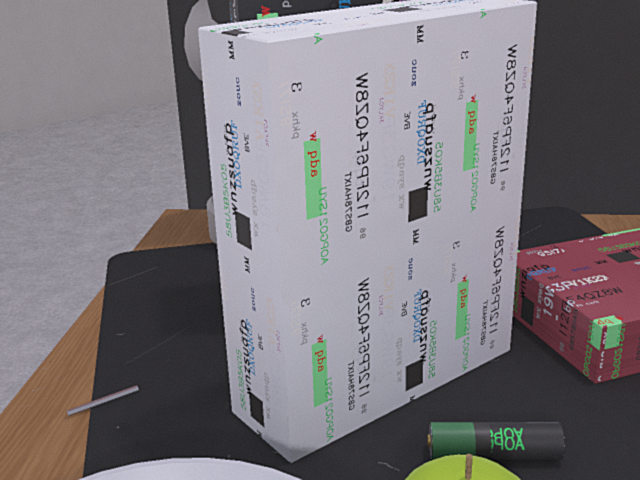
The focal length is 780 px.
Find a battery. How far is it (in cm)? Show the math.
Location: (497, 440)
Edge pixels: (427, 441), (564, 441)
Apparent span = 564 - 427 = 137 px
Real span: about 6.7 cm
Depth = focal length * real span / apparent span = 780 * 6.7 / 137 = 38.1 cm
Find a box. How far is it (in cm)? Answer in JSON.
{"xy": [364, 204], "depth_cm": 37.1}
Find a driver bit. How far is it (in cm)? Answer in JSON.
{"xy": [102, 400], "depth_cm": 44.6}
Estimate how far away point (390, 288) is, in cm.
40.1
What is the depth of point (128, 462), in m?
0.400
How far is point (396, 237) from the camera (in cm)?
39.2
